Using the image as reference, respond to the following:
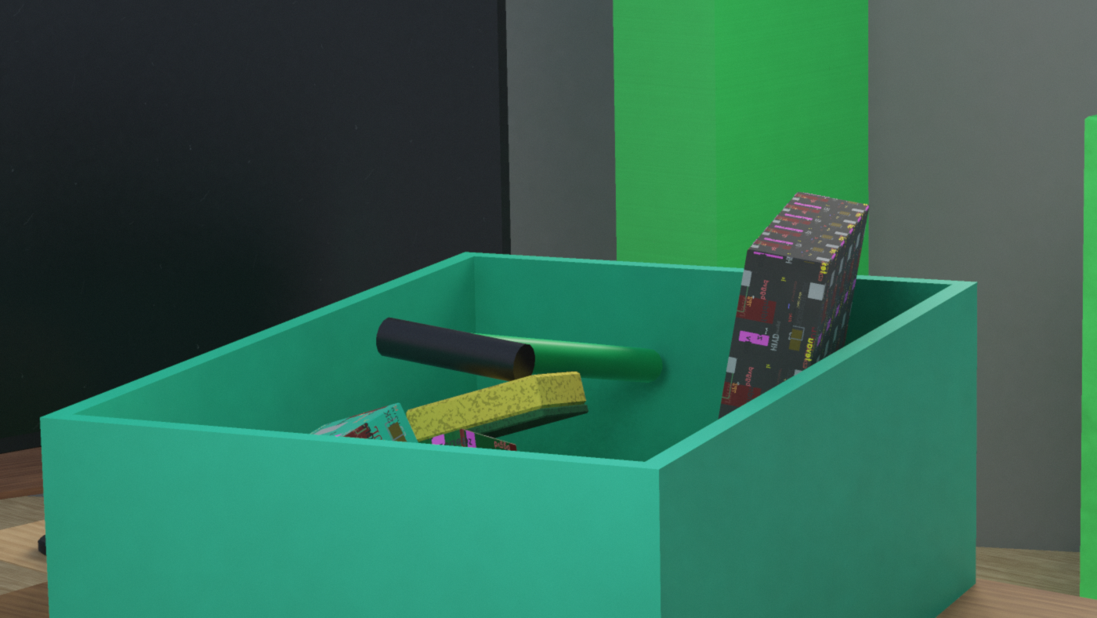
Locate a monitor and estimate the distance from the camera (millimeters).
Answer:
(228, 174), 2629 millimeters

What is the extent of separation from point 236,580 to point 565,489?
0.225 metres

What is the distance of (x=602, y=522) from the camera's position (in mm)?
1969

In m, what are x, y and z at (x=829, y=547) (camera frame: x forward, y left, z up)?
(2.225, -0.178, -0.151)

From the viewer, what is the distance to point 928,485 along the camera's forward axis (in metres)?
2.409

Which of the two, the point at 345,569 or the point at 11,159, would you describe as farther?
the point at 11,159

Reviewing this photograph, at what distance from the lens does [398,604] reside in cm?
203.1

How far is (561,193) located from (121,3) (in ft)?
11.537

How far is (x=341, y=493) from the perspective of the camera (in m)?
2.034

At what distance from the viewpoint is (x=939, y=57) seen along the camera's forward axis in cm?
582.6

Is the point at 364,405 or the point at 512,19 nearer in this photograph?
the point at 364,405

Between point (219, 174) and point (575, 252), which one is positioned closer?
point (219, 174)

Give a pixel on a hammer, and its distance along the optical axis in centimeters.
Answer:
(512, 354), 230.6 centimeters

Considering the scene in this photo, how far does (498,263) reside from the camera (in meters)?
2.621

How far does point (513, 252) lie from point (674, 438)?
3515 millimetres

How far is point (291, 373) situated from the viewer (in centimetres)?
237.1

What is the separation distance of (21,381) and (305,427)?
262 mm

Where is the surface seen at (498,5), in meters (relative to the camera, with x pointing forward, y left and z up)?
(2.766, 0.039, 0.238)

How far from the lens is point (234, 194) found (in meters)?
2.635
